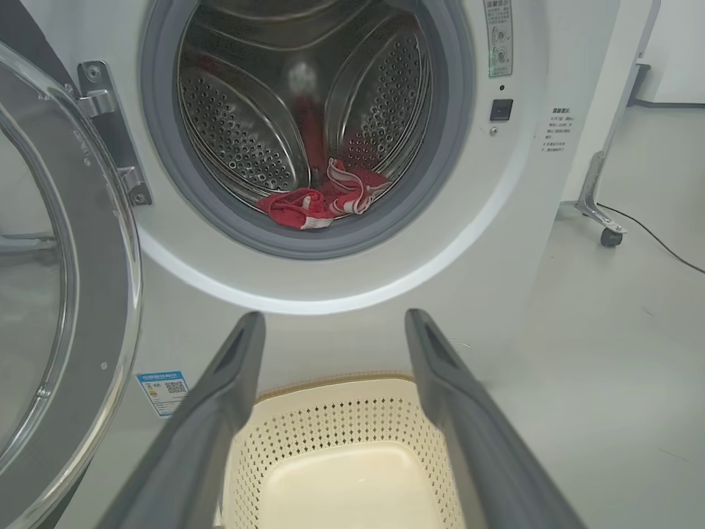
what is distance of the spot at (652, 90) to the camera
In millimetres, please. 2626
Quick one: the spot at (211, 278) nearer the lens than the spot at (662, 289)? yes
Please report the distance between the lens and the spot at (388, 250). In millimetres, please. 443
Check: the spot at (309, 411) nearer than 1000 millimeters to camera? yes
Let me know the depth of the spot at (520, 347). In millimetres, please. 708
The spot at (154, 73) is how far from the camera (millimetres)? 302
